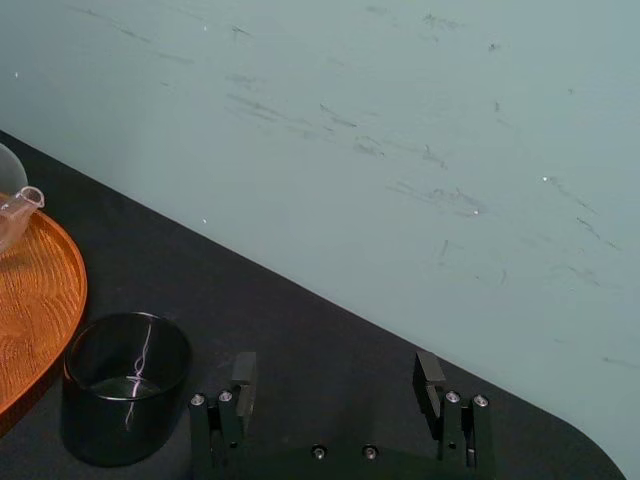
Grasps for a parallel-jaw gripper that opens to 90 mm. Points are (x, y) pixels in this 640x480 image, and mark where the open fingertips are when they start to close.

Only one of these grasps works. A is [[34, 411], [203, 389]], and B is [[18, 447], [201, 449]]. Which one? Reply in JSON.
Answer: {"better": "A", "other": "slips"}

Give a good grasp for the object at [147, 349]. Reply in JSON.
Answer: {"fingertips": [[40, 381], [202, 388]]}

